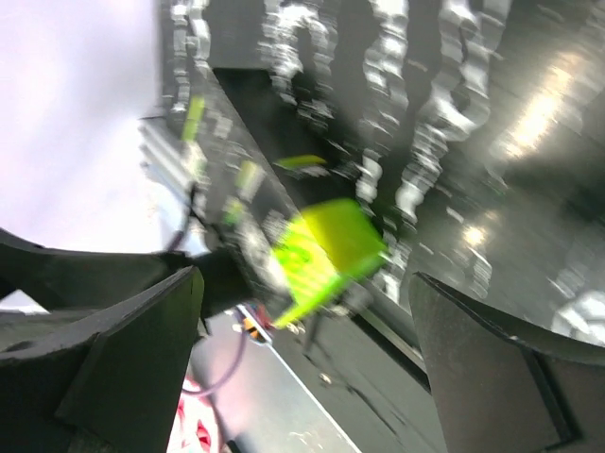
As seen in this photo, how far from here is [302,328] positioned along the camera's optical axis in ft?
1.146

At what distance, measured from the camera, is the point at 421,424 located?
0.881ft

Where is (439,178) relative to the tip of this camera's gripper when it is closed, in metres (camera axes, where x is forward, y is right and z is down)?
(0.062, 0.078, -0.049)

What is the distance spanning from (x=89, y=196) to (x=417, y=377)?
0.524 m

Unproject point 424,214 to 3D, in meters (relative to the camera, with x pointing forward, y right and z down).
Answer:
(0.224, 0.072, -0.010)

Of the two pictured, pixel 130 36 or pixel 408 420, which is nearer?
pixel 408 420

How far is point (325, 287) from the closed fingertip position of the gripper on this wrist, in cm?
8.5

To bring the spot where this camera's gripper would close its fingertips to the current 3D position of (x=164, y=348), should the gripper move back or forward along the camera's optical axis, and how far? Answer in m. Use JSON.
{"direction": "back", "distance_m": 0.037}

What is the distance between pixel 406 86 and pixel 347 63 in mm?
49

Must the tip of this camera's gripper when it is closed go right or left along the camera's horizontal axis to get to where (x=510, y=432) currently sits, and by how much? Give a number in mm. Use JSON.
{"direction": "right", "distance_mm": 43}

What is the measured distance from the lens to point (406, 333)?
0.264m

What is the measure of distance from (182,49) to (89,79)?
0.157m

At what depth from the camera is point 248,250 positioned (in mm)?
293

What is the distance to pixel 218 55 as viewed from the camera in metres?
0.349

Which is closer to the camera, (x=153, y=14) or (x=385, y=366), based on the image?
(x=385, y=366)

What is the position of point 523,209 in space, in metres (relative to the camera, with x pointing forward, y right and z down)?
(0.181, 0.107, -0.010)

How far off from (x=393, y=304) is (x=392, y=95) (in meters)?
0.141

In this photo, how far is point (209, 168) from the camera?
0.303 meters

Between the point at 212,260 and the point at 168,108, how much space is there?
0.804 ft

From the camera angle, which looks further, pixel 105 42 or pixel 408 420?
pixel 105 42

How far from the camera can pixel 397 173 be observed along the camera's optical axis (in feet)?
0.760

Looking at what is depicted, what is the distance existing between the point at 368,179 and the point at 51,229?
514 mm

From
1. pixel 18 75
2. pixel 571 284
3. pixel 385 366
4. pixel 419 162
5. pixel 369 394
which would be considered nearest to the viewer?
pixel 571 284

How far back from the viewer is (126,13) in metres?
0.449

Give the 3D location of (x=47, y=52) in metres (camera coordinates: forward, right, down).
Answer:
(0.423, -0.299, -0.206)

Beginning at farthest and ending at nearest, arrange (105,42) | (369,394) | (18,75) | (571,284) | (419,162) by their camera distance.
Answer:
(105,42), (18,75), (369,394), (419,162), (571,284)

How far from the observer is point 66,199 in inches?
21.00
